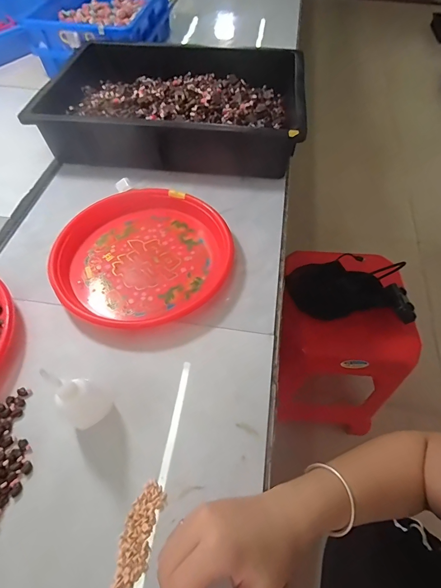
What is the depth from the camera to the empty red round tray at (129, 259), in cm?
45.5
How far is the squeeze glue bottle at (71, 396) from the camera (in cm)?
29.9
